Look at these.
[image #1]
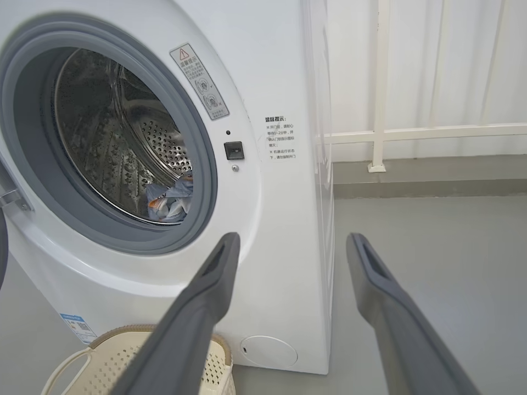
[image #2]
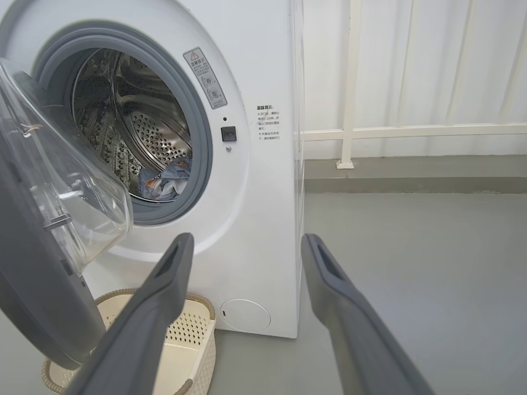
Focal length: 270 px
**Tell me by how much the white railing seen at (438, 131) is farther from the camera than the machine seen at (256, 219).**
Around 63 cm, I think.

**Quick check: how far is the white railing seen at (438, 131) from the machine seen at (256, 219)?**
About 96 cm.

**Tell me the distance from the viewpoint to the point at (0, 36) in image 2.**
The camera is 35 cm from the point at (0, 36) in image 2.

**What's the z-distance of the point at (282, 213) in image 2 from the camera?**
It's roughly 41 cm from the lens.

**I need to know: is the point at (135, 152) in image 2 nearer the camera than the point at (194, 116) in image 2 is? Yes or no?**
No

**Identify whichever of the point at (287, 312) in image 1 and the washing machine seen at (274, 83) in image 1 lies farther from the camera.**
The point at (287, 312) in image 1 is further.

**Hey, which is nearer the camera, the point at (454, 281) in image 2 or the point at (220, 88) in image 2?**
That would be the point at (220, 88) in image 2.

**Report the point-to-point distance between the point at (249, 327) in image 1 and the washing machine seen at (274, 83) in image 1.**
Just about 38 cm.

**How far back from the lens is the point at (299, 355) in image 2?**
Estimated at 54 cm.

